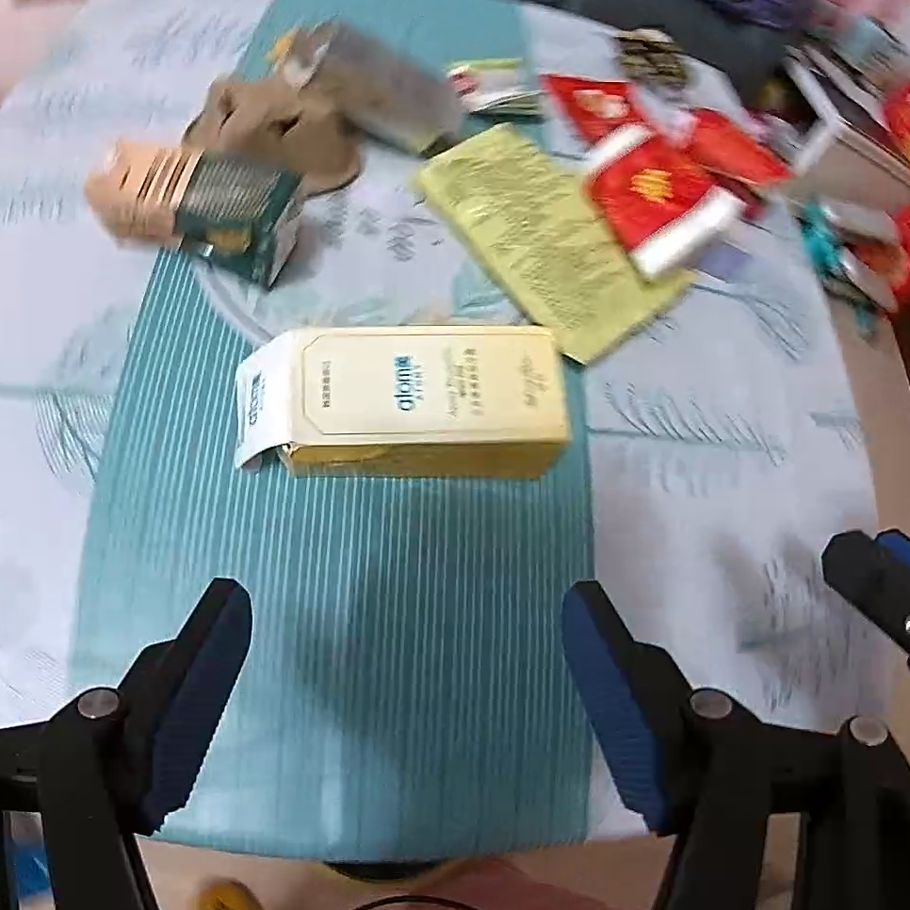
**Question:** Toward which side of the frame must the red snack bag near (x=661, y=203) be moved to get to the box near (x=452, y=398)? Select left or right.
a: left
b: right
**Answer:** a

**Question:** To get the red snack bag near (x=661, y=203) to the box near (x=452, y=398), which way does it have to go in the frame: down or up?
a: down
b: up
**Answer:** a

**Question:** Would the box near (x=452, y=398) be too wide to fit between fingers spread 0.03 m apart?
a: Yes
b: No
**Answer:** a

